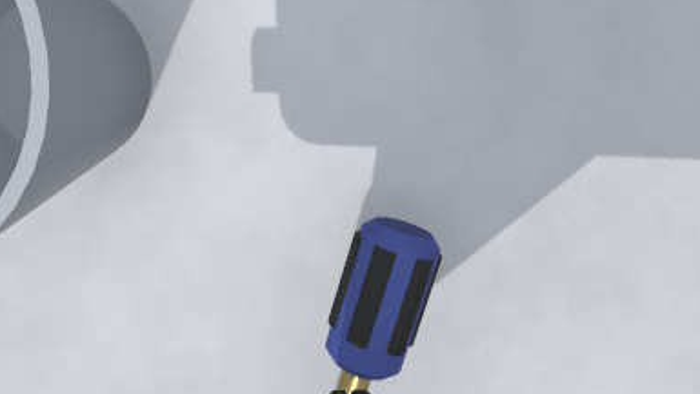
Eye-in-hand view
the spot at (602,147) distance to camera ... 18 cm
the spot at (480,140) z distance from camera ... 18 cm
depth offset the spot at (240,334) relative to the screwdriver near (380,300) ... 3 cm
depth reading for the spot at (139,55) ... 16 cm
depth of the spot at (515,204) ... 18 cm
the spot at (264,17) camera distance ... 17 cm
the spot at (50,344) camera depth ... 19 cm
